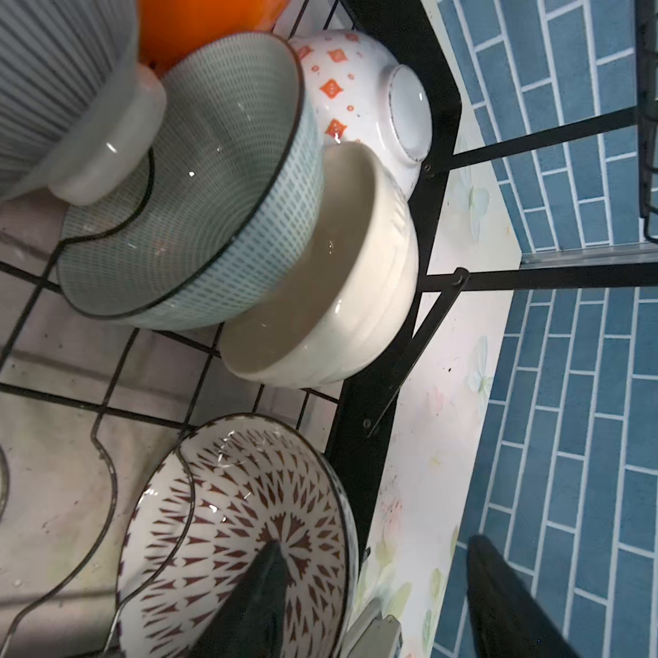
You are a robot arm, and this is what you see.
Q1. displacement to the orange plastic bowl at (182,26), fingertip origin, gripper axes
A: right: 7 centimetres; down: 13 centimetres; forward: 12 centimetres B: left: 7 centimetres; down: 13 centimetres; forward: 12 centimetres C: left: 7 centimetres; up: 13 centimetres; forward: 12 centimetres D: right: 7 centimetres; up: 13 centimetres; forward: 12 centimetres
A1. C

Q2. how far do I still have to push forward to be even with the patterned bowl at (262,487)
A: 1 centimetre B: 4 centimetres C: 8 centimetres D: 2 centimetres
A2. C

Q3. Work out how far left or right the patterned bowl at (262,487) is from the claw.
A: right: 6 centimetres B: left: 6 centimetres
A3. B

